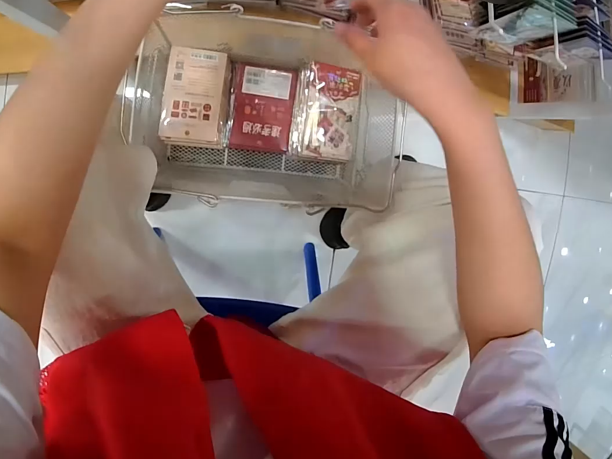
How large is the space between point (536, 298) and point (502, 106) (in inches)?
25.32

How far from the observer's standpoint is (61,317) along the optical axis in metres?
0.241

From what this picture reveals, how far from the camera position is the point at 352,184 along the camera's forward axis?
1.982 feet

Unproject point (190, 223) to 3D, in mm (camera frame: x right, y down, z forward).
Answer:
(-229, -11, 690)

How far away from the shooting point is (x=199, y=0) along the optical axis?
49.3 cm

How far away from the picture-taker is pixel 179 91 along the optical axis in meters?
0.479

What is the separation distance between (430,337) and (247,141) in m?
0.403

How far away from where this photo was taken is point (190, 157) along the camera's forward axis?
551mm

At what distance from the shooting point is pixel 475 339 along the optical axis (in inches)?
11.02

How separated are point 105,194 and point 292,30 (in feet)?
1.192

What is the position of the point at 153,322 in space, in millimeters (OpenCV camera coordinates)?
(-107, 69, 235)

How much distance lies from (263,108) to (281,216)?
0.841 feet

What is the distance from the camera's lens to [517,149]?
2.773 feet

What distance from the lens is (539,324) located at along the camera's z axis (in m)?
0.251

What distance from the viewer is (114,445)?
0.139 meters

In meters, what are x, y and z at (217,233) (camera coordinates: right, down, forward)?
(-0.179, 0.010, 0.710)
